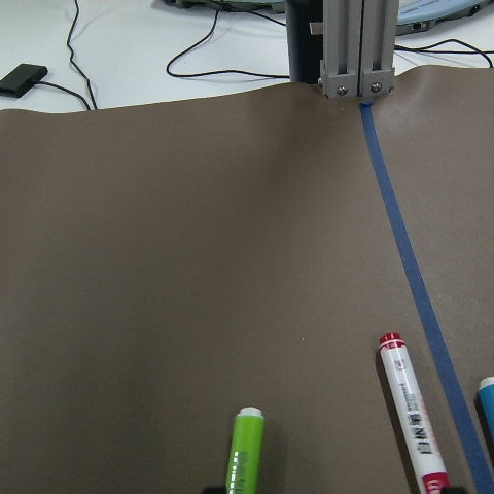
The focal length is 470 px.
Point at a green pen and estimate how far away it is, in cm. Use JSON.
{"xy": [248, 422], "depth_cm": 25.9}
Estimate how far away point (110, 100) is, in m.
0.690
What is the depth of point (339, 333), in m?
0.302
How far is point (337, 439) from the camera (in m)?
0.261
